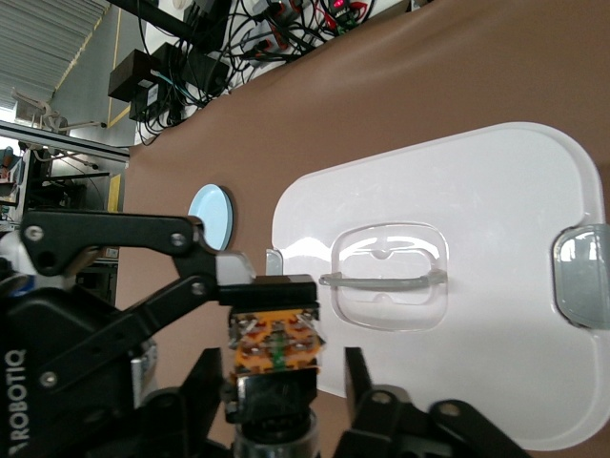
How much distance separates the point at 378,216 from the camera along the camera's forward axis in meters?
0.35

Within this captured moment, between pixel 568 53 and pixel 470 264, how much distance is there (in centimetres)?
27.9

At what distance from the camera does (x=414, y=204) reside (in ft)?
1.07

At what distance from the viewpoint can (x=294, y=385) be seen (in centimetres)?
12.9

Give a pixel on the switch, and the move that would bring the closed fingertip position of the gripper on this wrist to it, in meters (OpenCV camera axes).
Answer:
[275, 352], offset (0.000, -0.016, -0.032)

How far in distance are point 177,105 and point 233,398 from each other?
1068 mm

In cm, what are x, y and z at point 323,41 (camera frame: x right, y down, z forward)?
(3.0, -34.2, 66.4)

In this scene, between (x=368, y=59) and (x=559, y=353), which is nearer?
(x=559, y=353)

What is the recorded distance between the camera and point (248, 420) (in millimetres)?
127

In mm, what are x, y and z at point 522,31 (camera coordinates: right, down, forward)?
(249, -230, 422)

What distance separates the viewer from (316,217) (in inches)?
16.15

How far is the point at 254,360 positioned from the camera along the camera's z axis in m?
0.13

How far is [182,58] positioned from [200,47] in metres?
0.08

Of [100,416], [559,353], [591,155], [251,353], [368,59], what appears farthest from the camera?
[368,59]

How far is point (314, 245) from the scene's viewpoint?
40.8 centimetres

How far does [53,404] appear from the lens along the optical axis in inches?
5.70

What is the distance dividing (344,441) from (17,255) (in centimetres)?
15.0

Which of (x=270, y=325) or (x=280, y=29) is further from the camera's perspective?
(x=280, y=29)
